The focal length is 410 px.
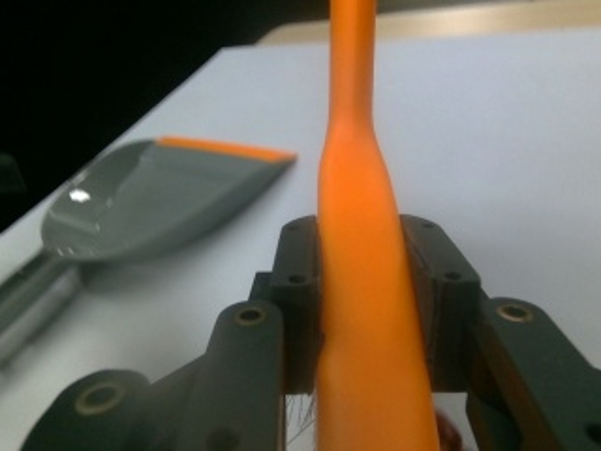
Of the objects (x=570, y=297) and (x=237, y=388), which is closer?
(x=237, y=388)

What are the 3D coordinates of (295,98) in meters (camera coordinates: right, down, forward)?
(-0.004, -0.113, 0.365)

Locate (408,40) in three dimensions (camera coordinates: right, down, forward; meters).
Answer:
(0.097, -0.166, 0.360)

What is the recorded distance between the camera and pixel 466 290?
7.4 centimetres

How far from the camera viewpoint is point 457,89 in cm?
28.2

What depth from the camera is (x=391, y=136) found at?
27.5 cm

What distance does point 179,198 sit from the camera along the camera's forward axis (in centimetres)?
32.0

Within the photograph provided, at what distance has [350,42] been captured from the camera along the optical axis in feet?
0.328

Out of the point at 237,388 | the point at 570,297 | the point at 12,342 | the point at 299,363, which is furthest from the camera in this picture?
the point at 12,342

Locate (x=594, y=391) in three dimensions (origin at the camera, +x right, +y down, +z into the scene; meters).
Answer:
(0.038, 0.021, 0.050)

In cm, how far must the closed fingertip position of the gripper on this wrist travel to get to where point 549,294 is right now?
10.3

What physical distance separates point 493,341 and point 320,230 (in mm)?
46

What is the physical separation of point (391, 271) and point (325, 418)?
0.106 feet

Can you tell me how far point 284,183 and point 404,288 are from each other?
0.678 ft

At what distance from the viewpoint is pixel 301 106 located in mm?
352

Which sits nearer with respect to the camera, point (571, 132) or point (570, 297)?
point (570, 297)

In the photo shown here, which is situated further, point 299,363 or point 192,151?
point 192,151

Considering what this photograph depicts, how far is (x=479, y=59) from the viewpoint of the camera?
0.974 ft

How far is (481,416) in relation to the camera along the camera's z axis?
0.067 m

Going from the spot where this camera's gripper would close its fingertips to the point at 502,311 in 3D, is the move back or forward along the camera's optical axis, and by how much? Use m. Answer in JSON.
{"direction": "back", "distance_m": 0.042}

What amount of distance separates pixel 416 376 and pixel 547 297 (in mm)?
118

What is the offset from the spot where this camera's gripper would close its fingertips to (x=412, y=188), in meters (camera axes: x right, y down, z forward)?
(0.051, -0.030, 0.121)

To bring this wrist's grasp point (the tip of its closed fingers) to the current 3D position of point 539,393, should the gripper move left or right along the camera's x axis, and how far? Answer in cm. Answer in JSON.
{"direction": "right", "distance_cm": 1.6}

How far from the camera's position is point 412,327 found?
0.263 feet

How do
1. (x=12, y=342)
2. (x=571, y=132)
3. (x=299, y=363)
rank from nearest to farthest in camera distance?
(x=299, y=363), (x=571, y=132), (x=12, y=342)

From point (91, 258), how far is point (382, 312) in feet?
0.751
